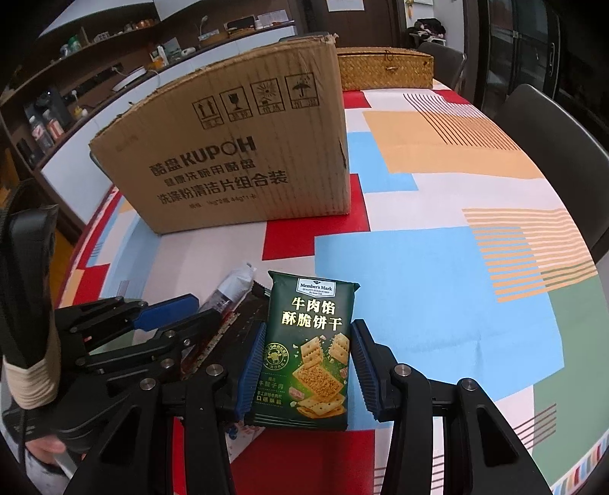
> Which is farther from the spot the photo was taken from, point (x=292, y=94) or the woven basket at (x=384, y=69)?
The woven basket at (x=384, y=69)
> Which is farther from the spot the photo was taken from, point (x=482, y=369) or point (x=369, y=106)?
Point (x=369, y=106)
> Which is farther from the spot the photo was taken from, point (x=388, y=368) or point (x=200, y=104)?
Point (x=200, y=104)
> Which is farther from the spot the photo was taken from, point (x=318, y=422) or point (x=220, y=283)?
Point (x=220, y=283)
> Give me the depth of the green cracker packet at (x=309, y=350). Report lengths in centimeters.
11 cm
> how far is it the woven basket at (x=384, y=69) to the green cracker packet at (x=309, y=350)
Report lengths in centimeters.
56 cm
